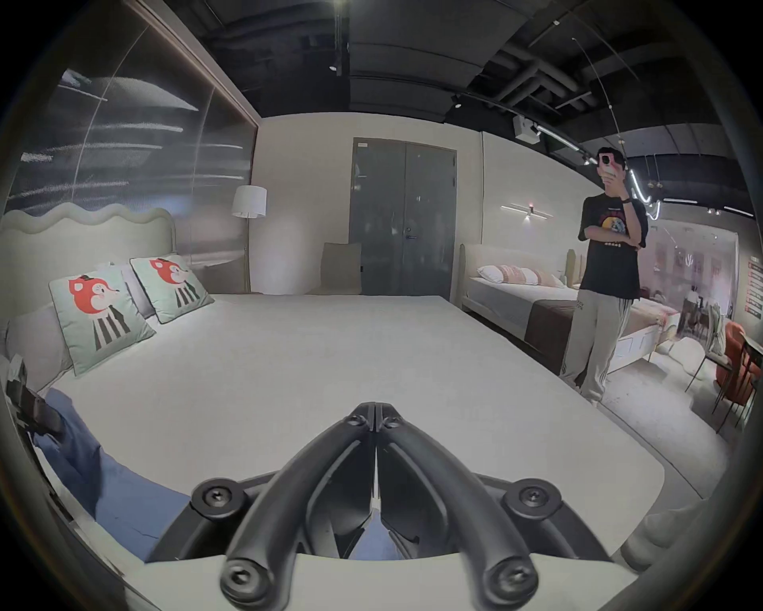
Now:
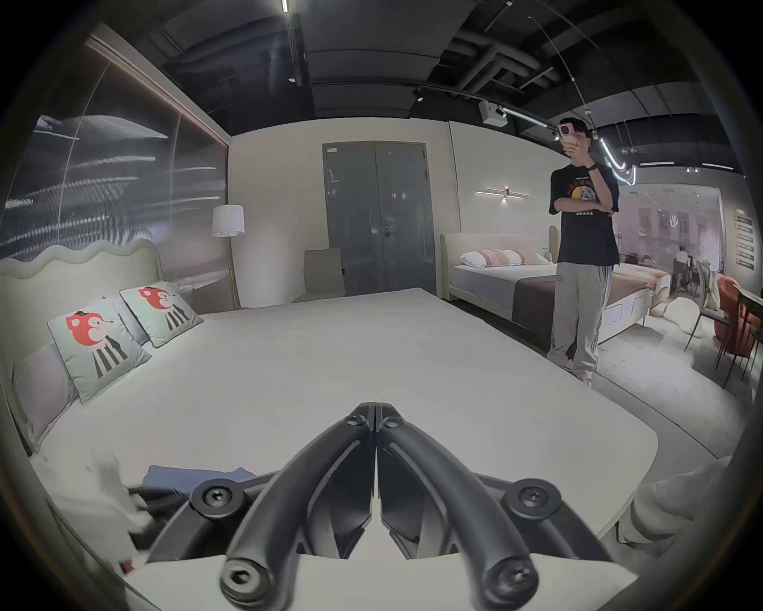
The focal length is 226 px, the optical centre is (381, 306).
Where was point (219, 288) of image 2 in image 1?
[232, 269]
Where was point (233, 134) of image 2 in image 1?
[264, 116]
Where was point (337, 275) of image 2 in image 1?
[354, 271]
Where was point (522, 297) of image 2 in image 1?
[538, 318]
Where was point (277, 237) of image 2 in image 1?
[297, 225]
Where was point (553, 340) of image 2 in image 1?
[564, 365]
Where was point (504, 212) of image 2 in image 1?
[526, 229]
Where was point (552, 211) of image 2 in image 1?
[581, 238]
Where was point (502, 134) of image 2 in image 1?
[533, 152]
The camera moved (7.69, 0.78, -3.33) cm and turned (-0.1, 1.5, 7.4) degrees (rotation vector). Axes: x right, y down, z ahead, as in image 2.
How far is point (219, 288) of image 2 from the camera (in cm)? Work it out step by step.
Same point in image 1: (232, 269)
Lens distortion: too large to triangulate
Estimated depth ≈ 220.4 cm
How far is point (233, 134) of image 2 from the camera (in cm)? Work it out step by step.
Same point in image 1: (264, 116)
Lens distortion: too large to triangulate
Estimated depth ≈ 214.6 cm
